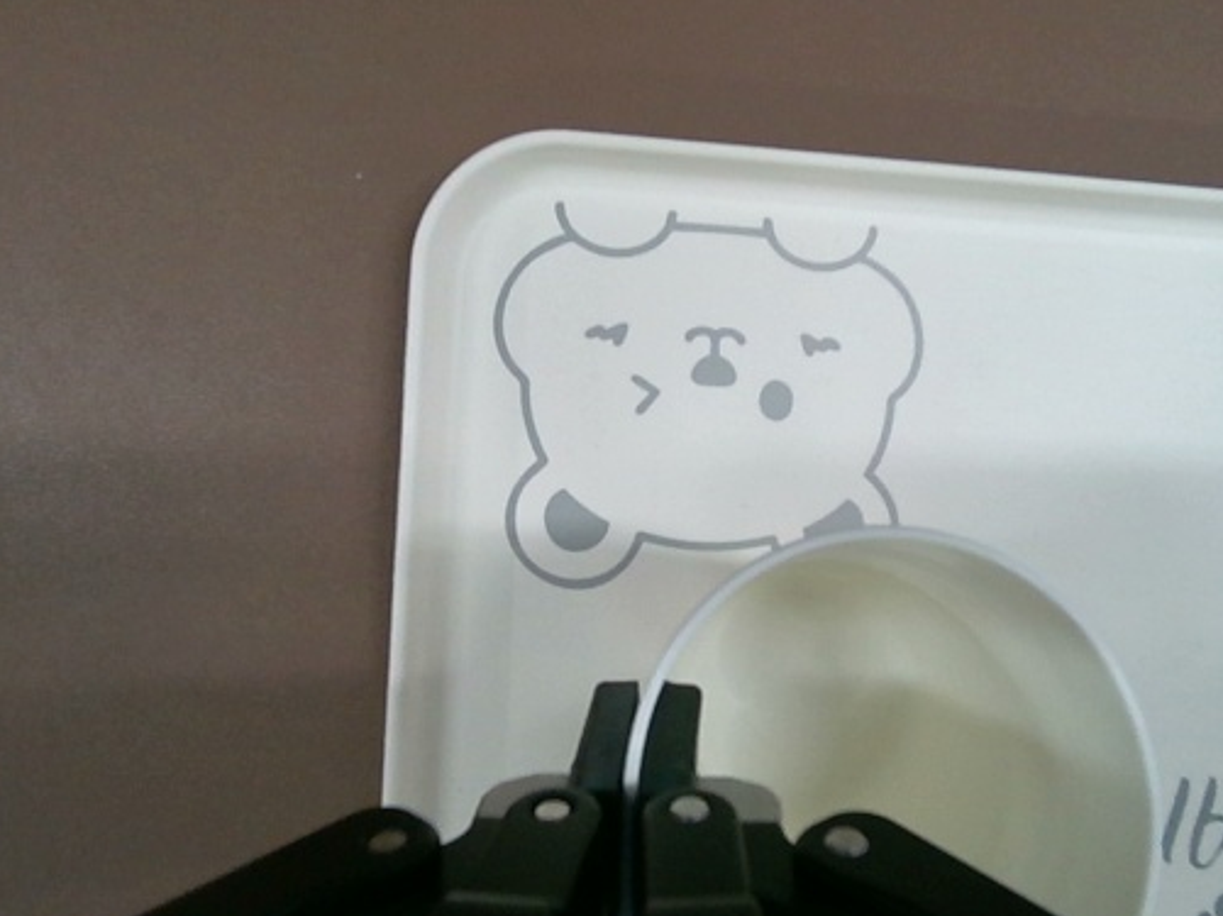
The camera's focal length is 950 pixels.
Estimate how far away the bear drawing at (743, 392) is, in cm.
22.9
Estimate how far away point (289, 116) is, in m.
0.220
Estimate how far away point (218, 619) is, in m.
0.212
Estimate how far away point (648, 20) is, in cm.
23.2
